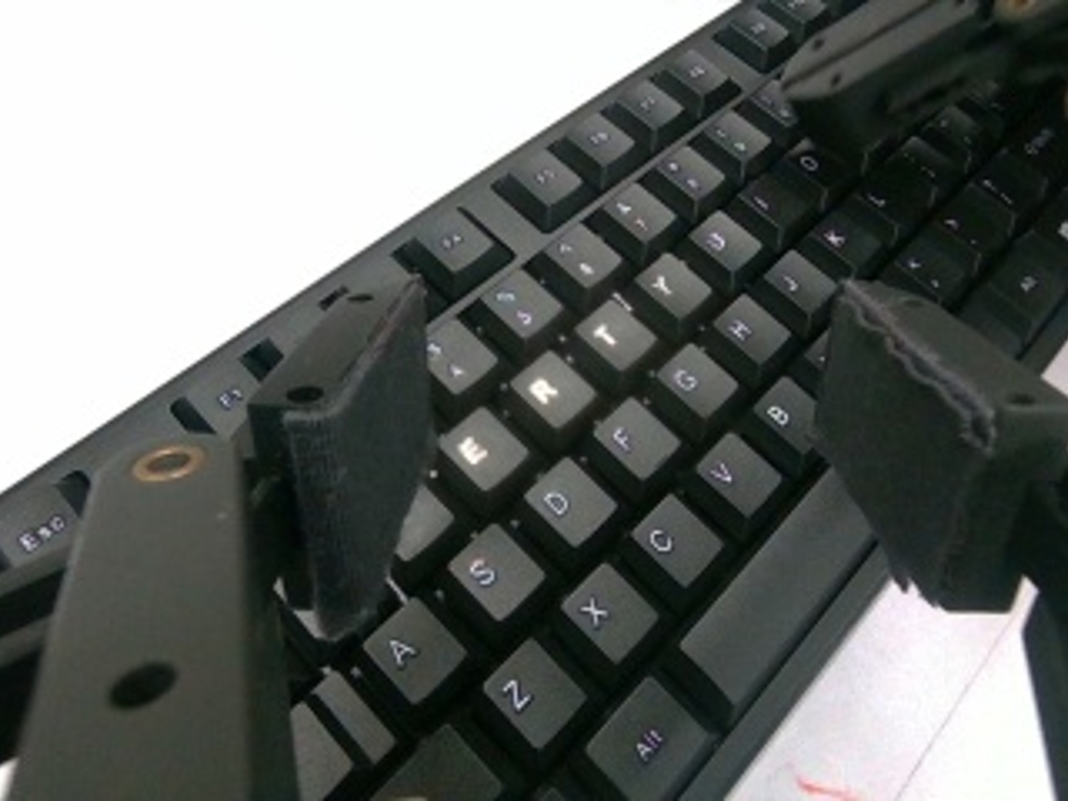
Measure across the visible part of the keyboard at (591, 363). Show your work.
Real span ≈ 12.9 cm
Edge pixels: (470, 182), (805, 680)
Span in the image = sqrt((805 - 470)^2 + (680 - 182)^2) = 600 px
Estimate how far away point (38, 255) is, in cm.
17.2
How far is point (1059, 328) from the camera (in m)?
0.17
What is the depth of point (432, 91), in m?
0.21
